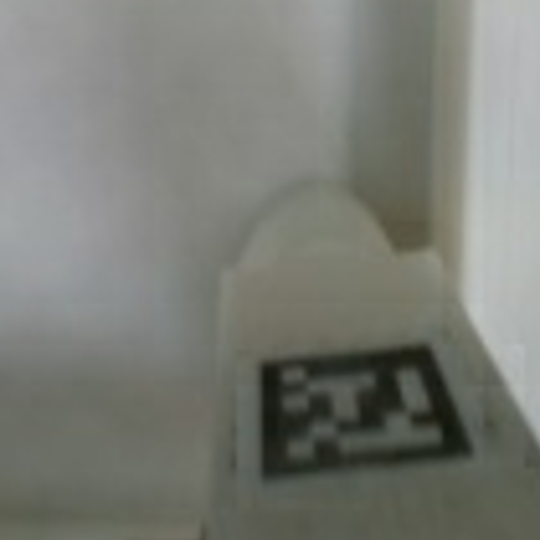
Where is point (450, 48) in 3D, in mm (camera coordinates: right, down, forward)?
(29, -20, 128)

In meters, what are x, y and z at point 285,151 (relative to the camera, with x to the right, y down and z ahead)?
(0.003, -0.011, 0.137)

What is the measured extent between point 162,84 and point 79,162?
0.60 inches

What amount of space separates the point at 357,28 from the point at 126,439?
5.6cm

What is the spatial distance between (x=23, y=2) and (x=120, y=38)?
0.051 ft

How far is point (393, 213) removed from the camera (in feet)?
0.454

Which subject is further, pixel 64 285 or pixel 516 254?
pixel 64 285

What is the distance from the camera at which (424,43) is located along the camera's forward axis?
0.442 feet

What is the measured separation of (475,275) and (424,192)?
0.073ft

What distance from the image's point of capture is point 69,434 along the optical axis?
0.142 meters

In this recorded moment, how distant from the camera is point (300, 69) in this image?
135 millimetres

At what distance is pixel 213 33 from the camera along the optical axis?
0.439 ft

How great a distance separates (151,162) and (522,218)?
60 mm

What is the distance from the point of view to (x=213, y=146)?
0.136m

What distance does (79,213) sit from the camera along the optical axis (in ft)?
0.450

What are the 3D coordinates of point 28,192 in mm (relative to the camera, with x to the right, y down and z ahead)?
(-39, -7, 136)

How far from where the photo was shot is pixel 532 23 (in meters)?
0.113

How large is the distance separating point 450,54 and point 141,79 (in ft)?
0.166

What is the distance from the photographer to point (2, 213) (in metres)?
0.137
